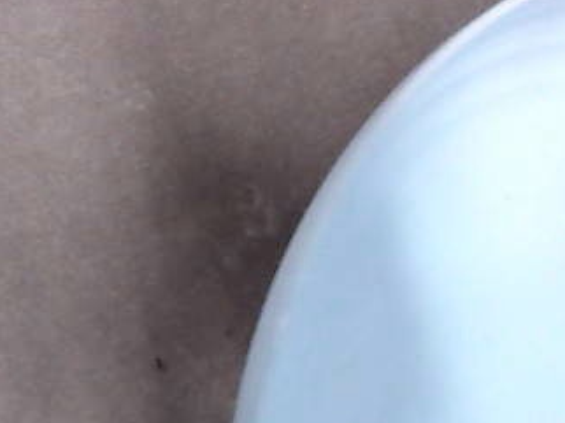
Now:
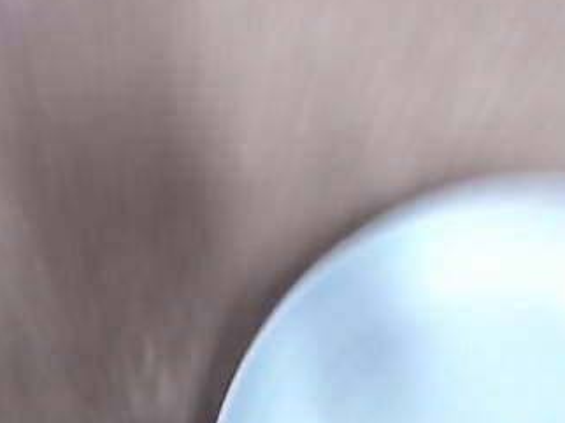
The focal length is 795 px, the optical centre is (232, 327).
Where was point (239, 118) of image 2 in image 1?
out of view
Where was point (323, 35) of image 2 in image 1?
out of view
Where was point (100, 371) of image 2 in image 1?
[219, 203]
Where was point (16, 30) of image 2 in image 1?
out of view
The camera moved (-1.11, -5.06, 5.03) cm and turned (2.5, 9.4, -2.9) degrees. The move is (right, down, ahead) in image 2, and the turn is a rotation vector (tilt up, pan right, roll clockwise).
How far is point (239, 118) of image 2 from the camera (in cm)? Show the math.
Same point in image 1: out of view, so can't triangulate
Estimated depth ~ 28.6 cm
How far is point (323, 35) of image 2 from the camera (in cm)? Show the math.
Same point in image 1: out of view, so can't triangulate
Estimated depth ~ 29.7 cm
